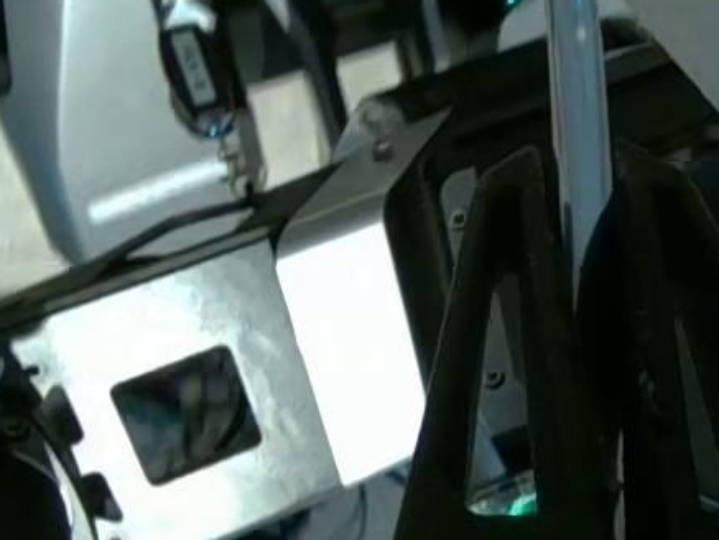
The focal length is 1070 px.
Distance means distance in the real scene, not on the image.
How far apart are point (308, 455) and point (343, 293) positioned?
82 mm

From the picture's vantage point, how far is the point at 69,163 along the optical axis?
2.666ft

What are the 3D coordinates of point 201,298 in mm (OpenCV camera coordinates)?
(-65, 12, 453)

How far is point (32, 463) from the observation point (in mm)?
438

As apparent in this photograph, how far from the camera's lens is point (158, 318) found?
452mm

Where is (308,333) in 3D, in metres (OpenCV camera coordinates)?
(-0.021, 0.027, 0.465)

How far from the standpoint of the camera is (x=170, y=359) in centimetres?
46.0

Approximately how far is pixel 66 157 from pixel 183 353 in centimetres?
39.3

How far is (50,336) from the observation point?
0.44 metres

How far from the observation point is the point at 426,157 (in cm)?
45.9

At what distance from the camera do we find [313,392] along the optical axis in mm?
479

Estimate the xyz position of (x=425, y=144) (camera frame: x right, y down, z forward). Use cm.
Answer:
(2.9, -5.5, 46.3)

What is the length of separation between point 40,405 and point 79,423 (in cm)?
1.8

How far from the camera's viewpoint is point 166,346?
0.46 meters

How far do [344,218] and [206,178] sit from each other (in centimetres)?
42.6

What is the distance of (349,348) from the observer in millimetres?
472
